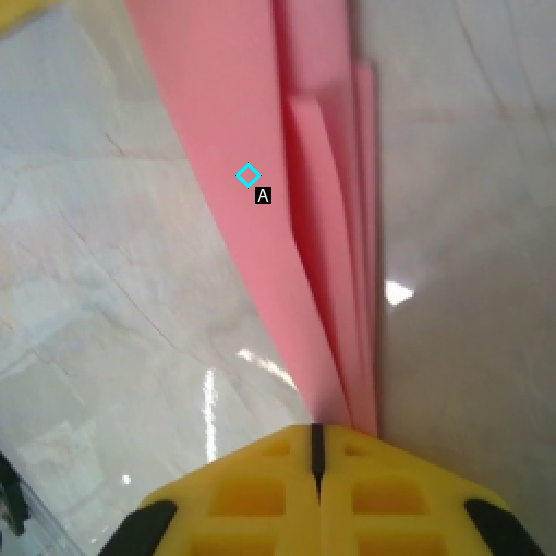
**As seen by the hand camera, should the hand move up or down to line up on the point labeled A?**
up

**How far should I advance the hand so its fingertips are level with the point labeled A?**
13 millimetres

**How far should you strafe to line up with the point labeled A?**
13 millimetres to the left

